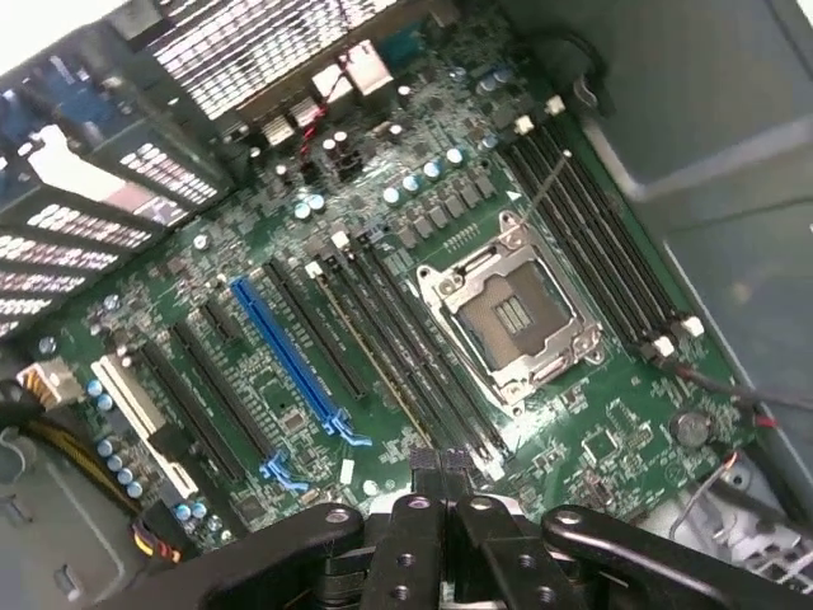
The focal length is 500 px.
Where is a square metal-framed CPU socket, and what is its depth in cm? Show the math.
Position in the image: (517, 323)
Opposite edges: (473, 253), (553, 377)
Span in the image = sqrt((553 - 473)^2 + (377 - 253)^2) = 148 px
True span ≈ 8.3 cm
Depth = focal length * true span / span in the image = 500 * 8.3 / 148 = 28.0 cm
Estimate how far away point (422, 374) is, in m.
0.279
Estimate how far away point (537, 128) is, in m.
0.277
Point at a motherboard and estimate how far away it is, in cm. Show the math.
Position in the image: (436, 276)
Opposite edges: (166, 505), (625, 206)
Span in the image = sqrt((625 - 166)^2 + (505 - 206)^2) = 548 px
True span ≈ 30.7 cm
Depth = focal length * true span / span in the image = 500 * 30.7 / 548 = 28.0 cm
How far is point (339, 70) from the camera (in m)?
0.250
